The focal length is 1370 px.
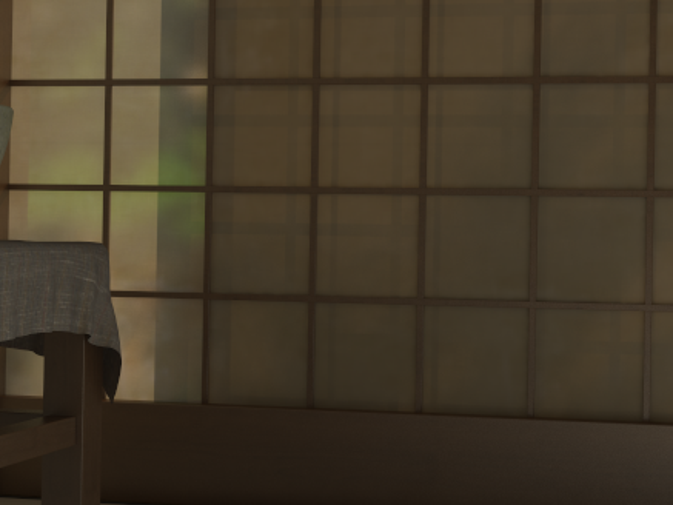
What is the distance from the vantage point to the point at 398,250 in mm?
3101

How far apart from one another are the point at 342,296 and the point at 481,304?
0.32 metres

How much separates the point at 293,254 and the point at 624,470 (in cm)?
89

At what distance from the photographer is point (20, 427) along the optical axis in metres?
2.32

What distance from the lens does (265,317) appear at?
3187 mm

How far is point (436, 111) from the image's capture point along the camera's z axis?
121 inches

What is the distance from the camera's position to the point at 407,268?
10.2 feet

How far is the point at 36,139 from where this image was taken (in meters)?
3.34

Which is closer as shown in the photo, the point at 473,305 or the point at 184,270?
the point at 473,305

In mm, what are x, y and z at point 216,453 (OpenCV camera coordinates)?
(-273, 460, 3168)

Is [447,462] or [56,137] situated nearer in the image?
[447,462]

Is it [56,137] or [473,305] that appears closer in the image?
[473,305]

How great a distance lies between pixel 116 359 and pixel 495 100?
3.46 ft

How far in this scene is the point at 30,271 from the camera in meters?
2.24

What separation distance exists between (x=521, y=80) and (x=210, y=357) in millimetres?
966

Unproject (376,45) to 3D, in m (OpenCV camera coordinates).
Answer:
(0.09, -0.47, 3.12)

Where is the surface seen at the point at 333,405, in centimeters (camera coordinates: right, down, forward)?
(-1, 35, 314)

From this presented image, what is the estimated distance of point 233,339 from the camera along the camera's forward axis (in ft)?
10.5

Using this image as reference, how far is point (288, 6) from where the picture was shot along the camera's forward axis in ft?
10.4

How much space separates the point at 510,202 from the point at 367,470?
26.8 inches

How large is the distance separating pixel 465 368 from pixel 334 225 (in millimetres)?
444
